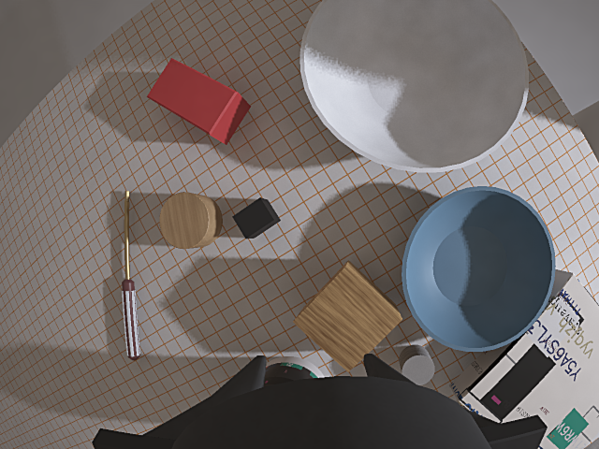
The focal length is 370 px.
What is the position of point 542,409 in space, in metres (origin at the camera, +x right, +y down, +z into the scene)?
(0.188, 0.145, 0.224)

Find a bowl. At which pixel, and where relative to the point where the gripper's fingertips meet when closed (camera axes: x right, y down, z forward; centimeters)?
(478, 268), offset (13.2, -1.1, 14.3)

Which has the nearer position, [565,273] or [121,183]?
[565,273]

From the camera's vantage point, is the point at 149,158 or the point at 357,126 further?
the point at 149,158

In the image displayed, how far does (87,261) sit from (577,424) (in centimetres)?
46.5

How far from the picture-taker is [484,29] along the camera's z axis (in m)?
0.239

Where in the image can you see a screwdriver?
(129, 296)

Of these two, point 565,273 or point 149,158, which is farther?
point 149,158

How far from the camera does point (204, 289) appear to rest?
11.90 inches

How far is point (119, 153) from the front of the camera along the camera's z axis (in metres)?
0.319

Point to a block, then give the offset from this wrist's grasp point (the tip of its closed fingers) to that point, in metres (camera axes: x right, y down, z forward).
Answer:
[348,316], offset (0.026, 0.014, 0.113)

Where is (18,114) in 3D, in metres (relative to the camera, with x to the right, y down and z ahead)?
(-1.457, -0.564, 1.496)

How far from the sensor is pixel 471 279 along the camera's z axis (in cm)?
26.3

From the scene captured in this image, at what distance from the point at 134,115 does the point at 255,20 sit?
14.1cm

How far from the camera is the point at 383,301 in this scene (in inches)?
9.02

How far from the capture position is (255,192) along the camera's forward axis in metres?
0.296

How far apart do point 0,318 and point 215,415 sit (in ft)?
1.548

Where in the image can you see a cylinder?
(416, 364)

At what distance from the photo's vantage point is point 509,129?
0.219 metres

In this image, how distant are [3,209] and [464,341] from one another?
49.4 cm

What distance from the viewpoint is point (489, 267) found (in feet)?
0.855
